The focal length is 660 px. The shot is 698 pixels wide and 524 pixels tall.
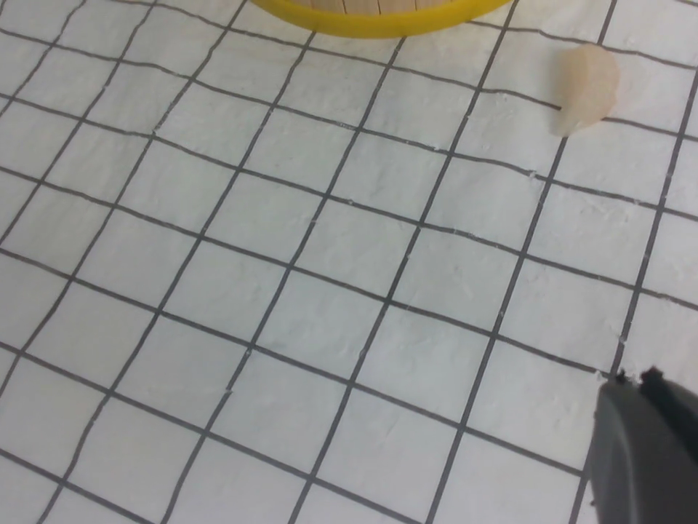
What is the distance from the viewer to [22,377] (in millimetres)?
309

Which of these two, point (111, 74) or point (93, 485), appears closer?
point (93, 485)

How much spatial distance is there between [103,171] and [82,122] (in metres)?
0.039

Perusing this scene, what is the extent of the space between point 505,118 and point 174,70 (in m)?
0.187

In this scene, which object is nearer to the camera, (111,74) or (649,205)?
(649,205)

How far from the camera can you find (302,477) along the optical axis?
0.873 ft

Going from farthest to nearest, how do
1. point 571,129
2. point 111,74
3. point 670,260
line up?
1. point 111,74
2. point 571,129
3. point 670,260

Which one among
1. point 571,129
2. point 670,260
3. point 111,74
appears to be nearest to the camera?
point 670,260

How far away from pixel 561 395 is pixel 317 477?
104mm

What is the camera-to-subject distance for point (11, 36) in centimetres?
41.5

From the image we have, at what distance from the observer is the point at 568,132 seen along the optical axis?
316mm

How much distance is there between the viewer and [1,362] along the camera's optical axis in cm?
31.5

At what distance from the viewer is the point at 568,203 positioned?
29.9cm

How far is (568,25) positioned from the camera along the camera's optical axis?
34.5 cm

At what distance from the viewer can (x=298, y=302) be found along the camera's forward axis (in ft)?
0.989

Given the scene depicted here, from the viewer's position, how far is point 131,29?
40.0 cm

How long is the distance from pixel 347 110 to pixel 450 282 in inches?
4.43

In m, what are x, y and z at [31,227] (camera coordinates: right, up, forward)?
(-0.162, 0.018, 0.347)

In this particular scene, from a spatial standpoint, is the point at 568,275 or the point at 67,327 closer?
the point at 568,275

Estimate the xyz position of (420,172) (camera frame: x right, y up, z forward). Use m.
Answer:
(0.035, 0.044, 0.321)

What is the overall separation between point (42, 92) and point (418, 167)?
225 mm

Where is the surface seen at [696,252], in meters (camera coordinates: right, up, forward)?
(0.149, 0.004, 0.277)

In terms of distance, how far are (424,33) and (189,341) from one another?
0.669ft
